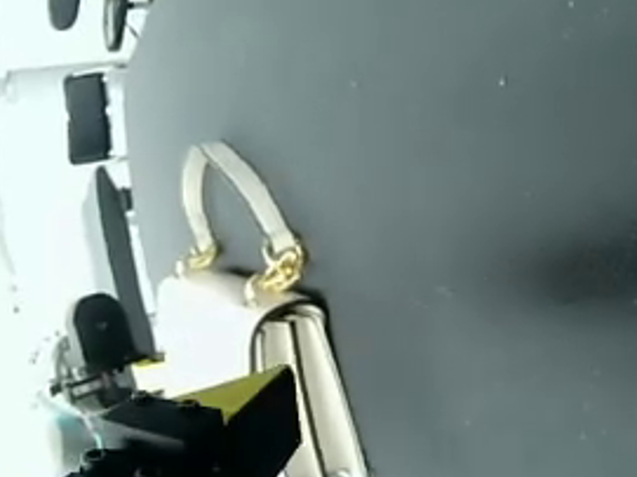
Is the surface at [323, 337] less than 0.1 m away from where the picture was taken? Nope
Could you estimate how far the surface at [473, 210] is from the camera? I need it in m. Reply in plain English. The surface at [473, 210] lies at roughly 0.172 m from the camera.
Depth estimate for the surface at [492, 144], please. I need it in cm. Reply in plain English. Looking through the camera, the surface at [492, 144] is about 15.9 cm away.
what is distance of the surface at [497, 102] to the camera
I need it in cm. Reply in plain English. The depth of the surface at [497, 102] is 15.3 cm.
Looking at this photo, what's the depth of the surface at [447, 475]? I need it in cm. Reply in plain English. Looking through the camera, the surface at [447, 475] is about 22.5 cm away.
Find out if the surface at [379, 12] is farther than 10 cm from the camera Yep
